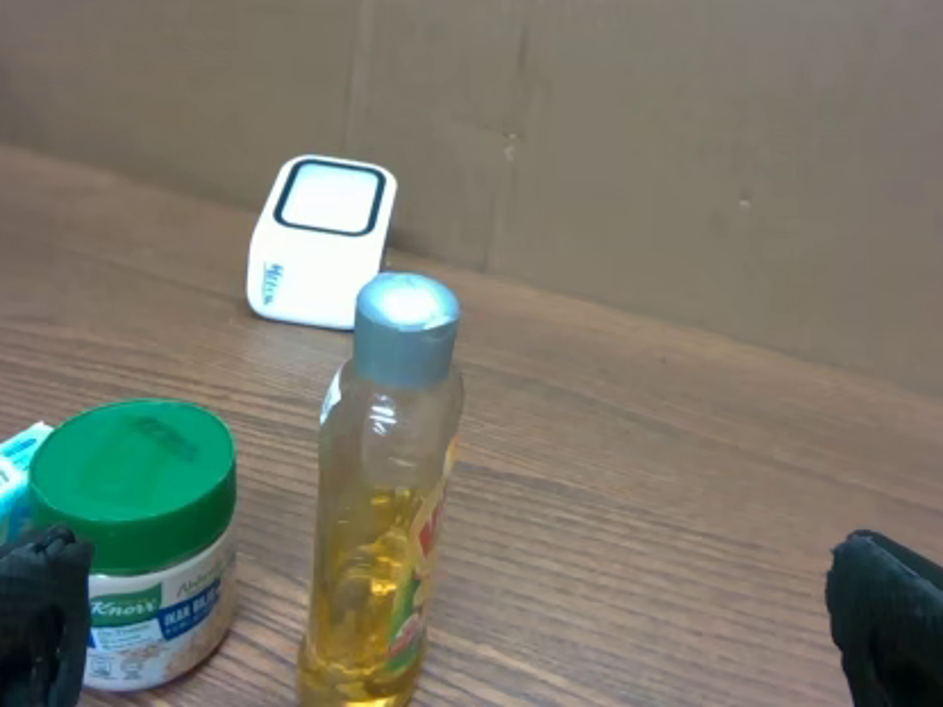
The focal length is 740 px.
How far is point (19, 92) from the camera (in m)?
0.763
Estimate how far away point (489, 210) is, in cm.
64.3
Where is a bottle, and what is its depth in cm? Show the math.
Location: (396, 396)
Endpoints: (322, 484), (441, 502)
Span in pixels = √((441 - 322)² + (502 - 484)²) = 120 px
True span ≈ 3.8 cm
Depth = focal length · true span / span in pixels = 740 · 3.8 / 120 = 23.4 cm
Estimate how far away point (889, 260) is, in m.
0.560
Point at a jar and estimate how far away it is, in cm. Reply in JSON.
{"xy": [132, 469], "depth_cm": 24.7}
